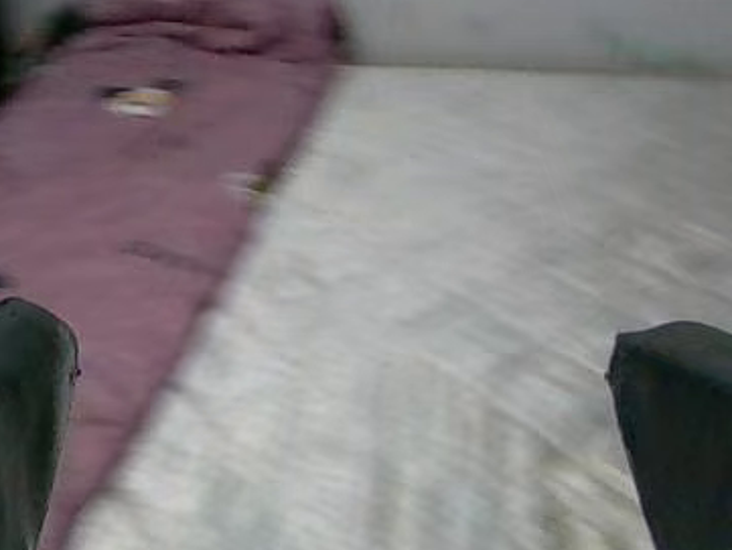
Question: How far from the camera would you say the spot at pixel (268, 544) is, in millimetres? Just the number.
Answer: 544

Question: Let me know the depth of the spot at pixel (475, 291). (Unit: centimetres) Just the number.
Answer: 80.7

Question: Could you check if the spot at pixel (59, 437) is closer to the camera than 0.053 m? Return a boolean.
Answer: false

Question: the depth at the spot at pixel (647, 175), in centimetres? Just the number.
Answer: 102.1

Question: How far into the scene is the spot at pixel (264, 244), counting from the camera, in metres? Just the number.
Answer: 0.875

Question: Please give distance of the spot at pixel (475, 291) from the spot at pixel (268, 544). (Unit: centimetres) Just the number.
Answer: 35.3

